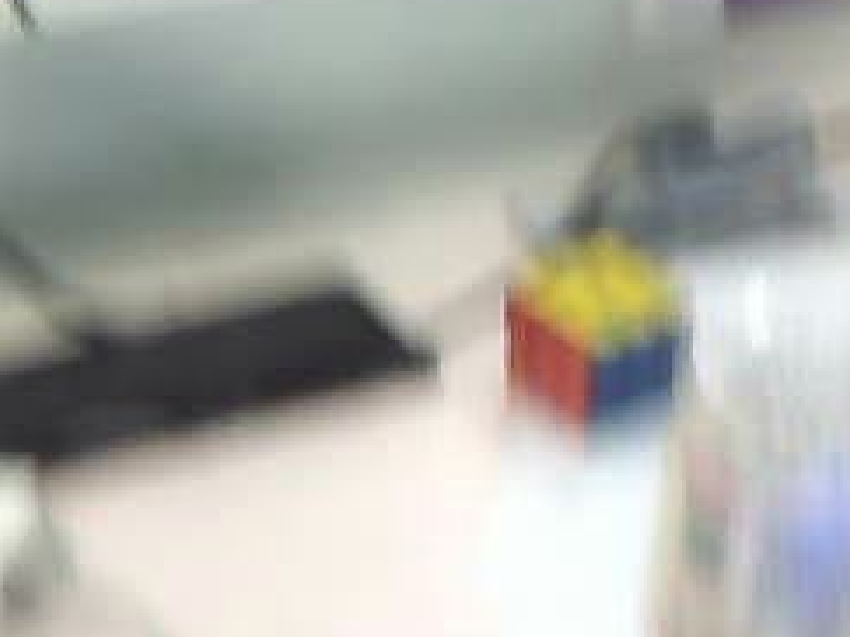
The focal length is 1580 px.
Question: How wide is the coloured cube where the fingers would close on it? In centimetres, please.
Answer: 7.3 cm

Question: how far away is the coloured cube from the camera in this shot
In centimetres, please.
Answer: 66.5 cm

